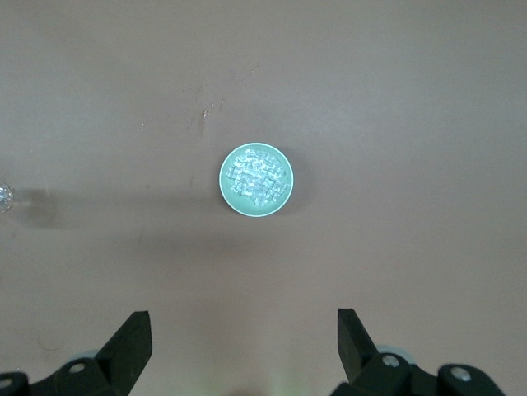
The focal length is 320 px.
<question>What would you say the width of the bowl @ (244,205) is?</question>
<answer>137 mm.</answer>
